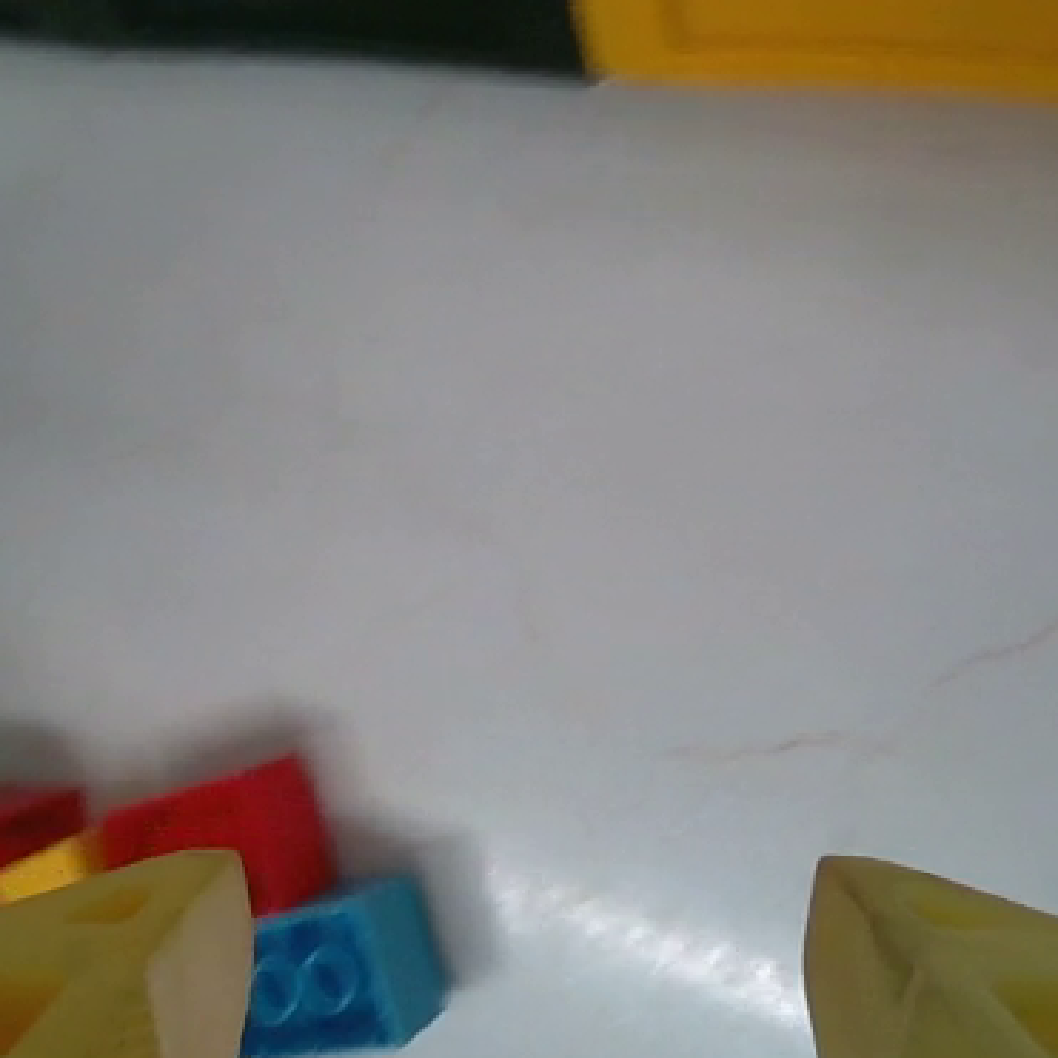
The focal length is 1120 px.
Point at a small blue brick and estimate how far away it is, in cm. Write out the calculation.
Pixel: (343, 965)
Edges: (329, 896), (346, 1049)
Size in the image = √((346 − 329)² + (1049 − 896)²) = 154 px
True size ≈ 3.3 cm
Depth = focal length × true size / size in the image = 1120 × 3.3 / 154 = 24.0 cm
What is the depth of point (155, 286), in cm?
28.3
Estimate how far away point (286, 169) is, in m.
0.26
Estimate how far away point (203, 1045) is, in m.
0.08
